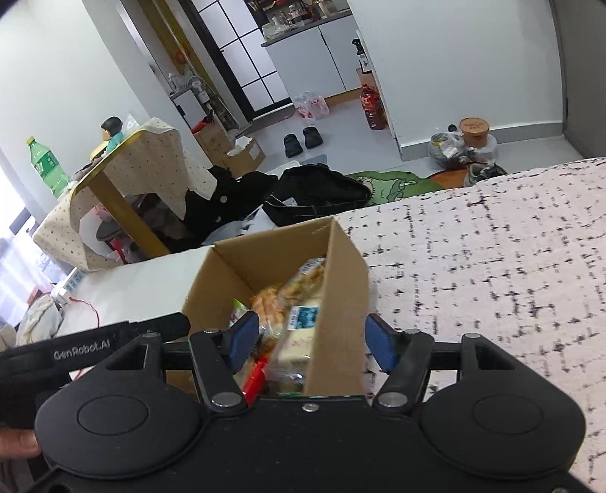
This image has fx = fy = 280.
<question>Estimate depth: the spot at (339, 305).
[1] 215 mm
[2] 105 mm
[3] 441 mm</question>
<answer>1</answer>
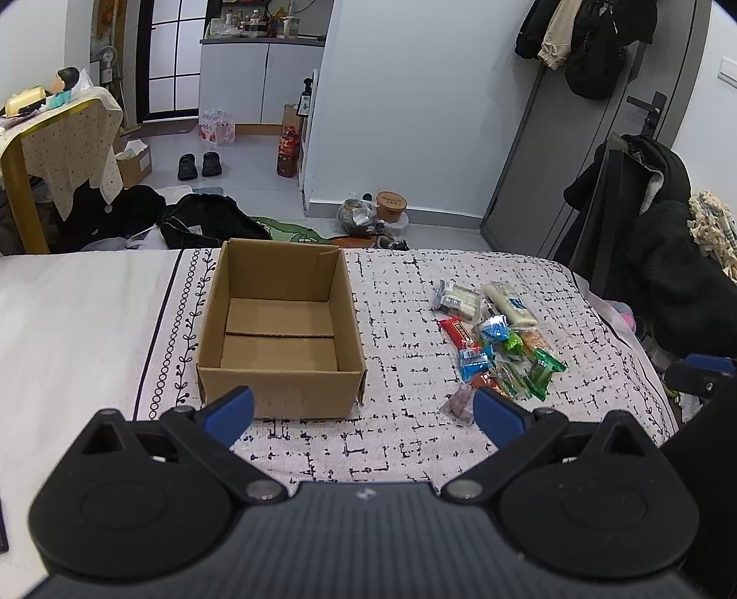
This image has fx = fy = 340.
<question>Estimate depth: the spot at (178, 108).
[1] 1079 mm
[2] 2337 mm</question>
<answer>2</answer>
